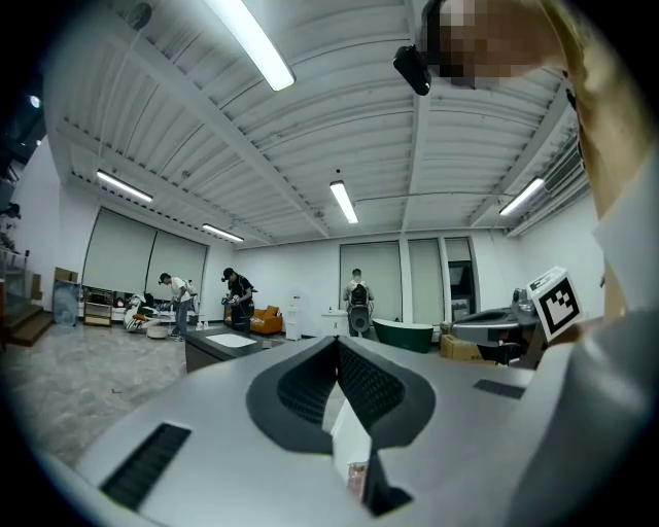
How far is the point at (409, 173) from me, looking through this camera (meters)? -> 1.93 meters
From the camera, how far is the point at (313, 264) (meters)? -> 4.11 meters
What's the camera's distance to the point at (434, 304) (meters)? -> 3.15 meters
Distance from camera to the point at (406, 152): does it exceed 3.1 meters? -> no
